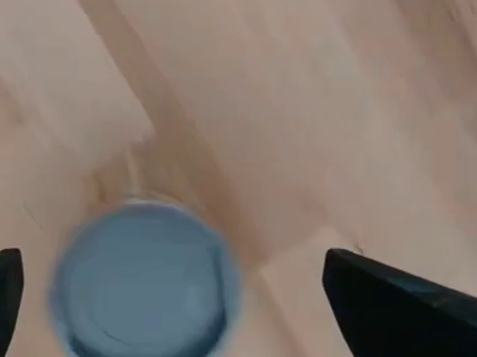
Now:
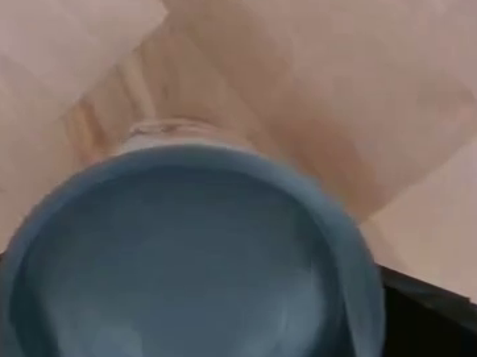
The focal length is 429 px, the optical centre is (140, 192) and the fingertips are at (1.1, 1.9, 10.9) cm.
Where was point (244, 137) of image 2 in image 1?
[190, 208]
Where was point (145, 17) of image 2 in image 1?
[139, 126]
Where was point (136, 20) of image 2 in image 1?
[134, 126]
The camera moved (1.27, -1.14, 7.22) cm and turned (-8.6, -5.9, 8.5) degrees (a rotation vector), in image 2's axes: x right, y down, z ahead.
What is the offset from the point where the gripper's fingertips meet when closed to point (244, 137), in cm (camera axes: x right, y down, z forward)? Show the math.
Match in image 1: (190, 208)
Lens distortion: small
With the camera's turn undone = (190, 208) rotated by (8.6, 5.9, -8.5) degrees = (233, 132)
Shift in x = 233 - 244 = -11 px
Pixels from centre = 233 - 140 = 93 px
Depth = (focal length × move right - pixels from centre × move ahead) / shift = (429 × 1.27 - 93 × 7.22) / (-11) = (544.83 - 671.46) / (-11) = -126.63 / (-11) = 11.5 cm
Right of the camera = (x - centre x) × depth / focal length = (244 - 140) × 11.5 / 429 = 2.8 cm
Down from the camera = (y - centre y) × depth / focal length = (137 - 192) × 11.5 / 429 = -1.5 cm
Offset = (right, down, depth) - fingertips = (2.8, -1.5, 11.5) - (1.1, 1.9, 10.9) = (1.7, -3.4, 0.6) cm
Is that point where the fingertips would close? no
